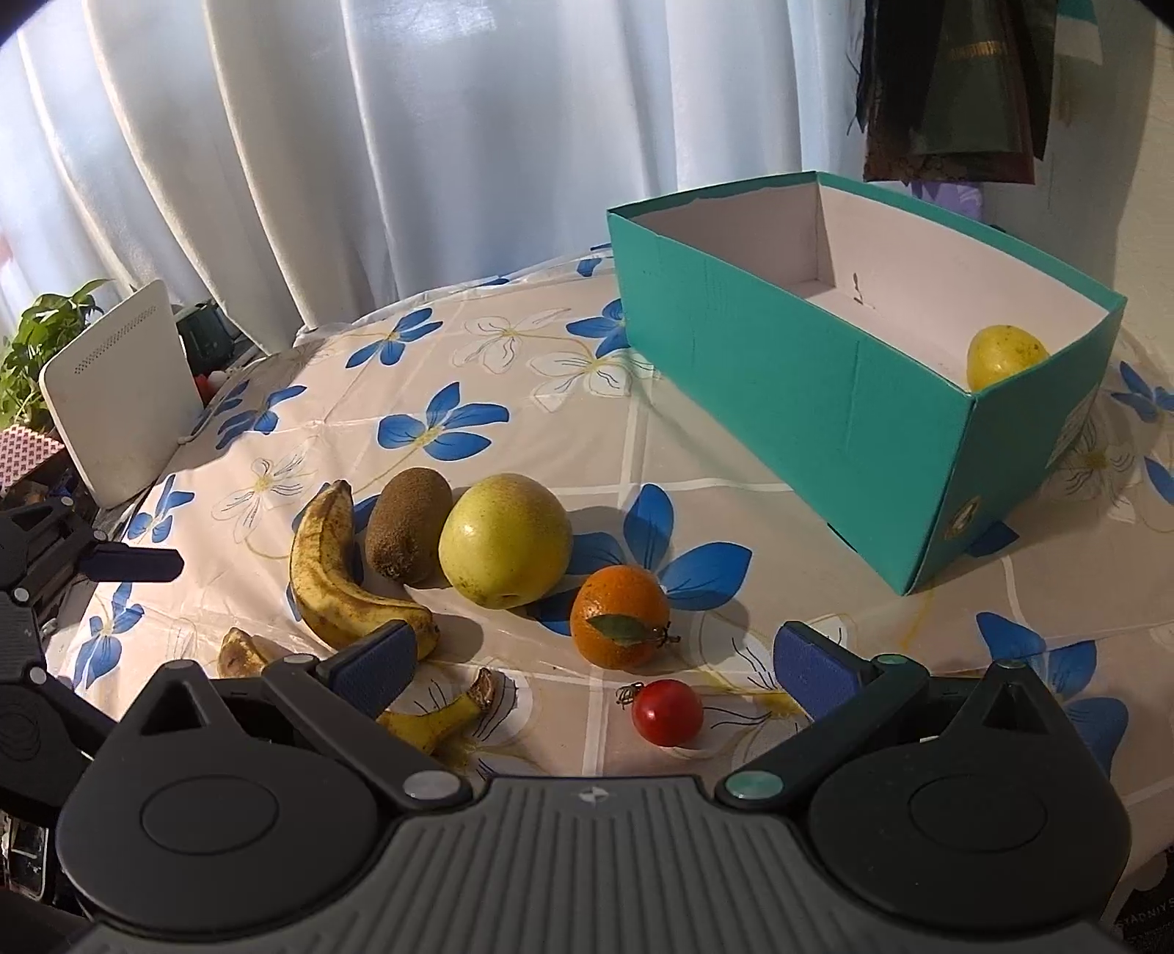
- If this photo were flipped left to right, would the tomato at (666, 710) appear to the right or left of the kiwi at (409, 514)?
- Left
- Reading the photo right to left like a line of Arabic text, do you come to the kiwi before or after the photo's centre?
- After
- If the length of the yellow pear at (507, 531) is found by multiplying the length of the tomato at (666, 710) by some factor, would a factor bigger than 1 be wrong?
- No
